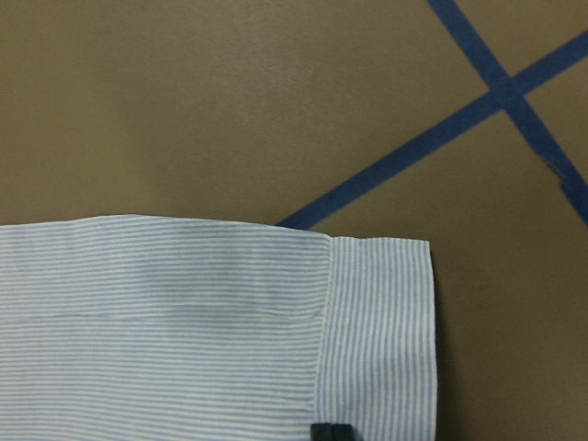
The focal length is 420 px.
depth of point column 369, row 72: 20 cm.
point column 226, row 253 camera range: 21 cm.
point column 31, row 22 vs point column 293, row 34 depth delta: 3 cm.
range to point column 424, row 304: 18 cm.
